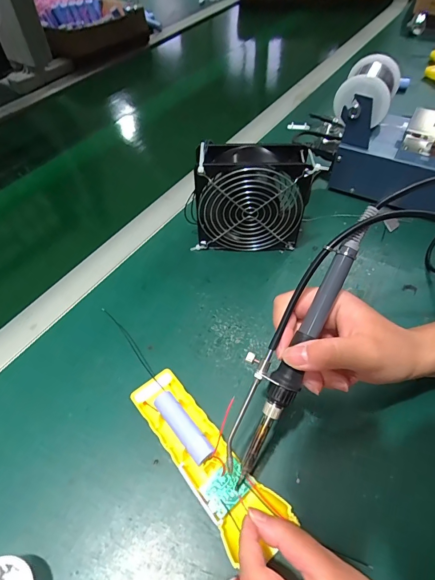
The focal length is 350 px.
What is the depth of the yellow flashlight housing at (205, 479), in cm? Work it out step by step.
Edges: (130, 393), (238, 556)
Physical span ≈ 15.8 cm
Apparent span = sqrt((238 - 130)^2 + (556 - 393)^2) = 196 px
Distance from the camera = focal length * physical span / apparent span = 350 * 15.8 / 196 = 28.2 cm
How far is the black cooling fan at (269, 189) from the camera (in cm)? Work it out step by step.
Edges: (193, 169), (328, 169)
Physical span ≈ 15.8 cm
Apparent span = 328 - 193 = 135 px
Distance from the camera = focal length * physical span / apparent span = 350 * 15.8 / 135 = 41.0 cm
